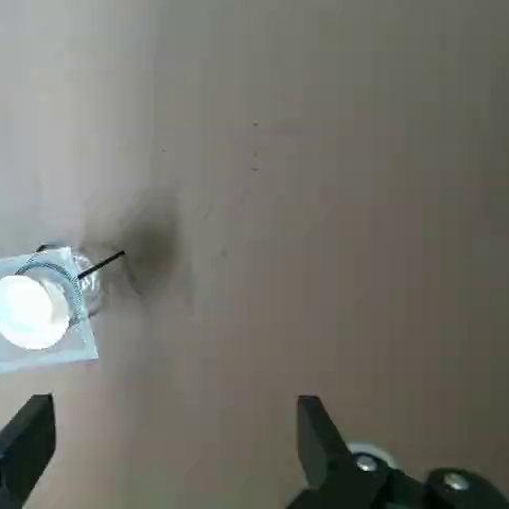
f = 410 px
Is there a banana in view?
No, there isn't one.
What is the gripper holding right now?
Nothing.
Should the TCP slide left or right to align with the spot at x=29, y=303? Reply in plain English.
From what I can see, left.
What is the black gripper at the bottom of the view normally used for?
It is used for grasping and moving objects.
